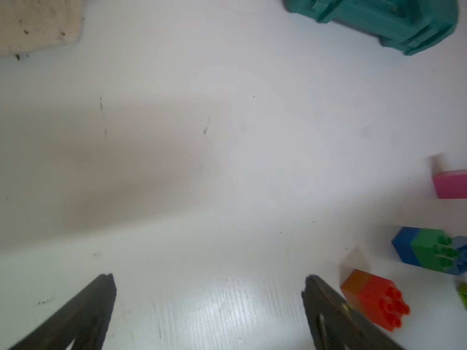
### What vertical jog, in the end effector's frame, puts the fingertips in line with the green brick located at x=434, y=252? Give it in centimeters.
down: 8.2 cm

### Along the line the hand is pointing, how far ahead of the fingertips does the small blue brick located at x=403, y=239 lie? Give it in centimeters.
12.0 cm

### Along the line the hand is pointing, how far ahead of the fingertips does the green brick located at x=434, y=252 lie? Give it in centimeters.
9.4 cm

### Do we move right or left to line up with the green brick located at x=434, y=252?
right

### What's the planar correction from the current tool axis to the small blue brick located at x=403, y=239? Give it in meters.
right: 0.243 m, then down: 0.090 m

